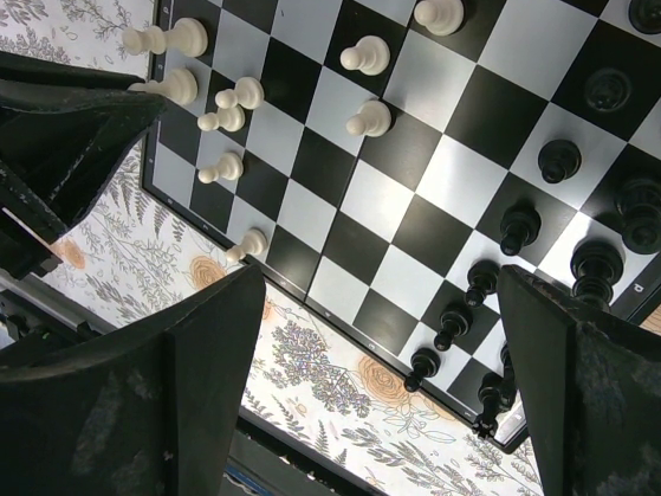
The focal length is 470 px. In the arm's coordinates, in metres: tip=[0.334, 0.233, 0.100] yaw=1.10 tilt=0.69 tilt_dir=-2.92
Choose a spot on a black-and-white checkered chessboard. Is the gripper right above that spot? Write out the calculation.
Black-and-white checkered chessboard: at (376, 226)
Where the gripper would land: (454, 210)
Offset right in the picture ≈ -0.040 m
Offset up in the picture ≈ -0.015 m
Picture right, in the arm's axes = (cos(yaw), sin(yaw)) = (cos(1.10), sin(1.10)) = (0.454, 0.891)
Picture up, in the arm's axes = (-sin(yaw), cos(yaw)) = (-0.891, 0.454)
Move = offset right × picture right + offset up × picture up = -0.040 × (0.454, 0.891) + (-0.015) × (-0.891, 0.454) = (-0.005, -0.042) m
Target = tip + move = (0.334, 0.233) + (-0.005, -0.042) = (0.329, 0.191) m
Length of the move = √((-0.005)² + (-0.042)²) = 0.042 m
Lined up (within 0.02 m)? 0.042 ≥ 0.02, so no
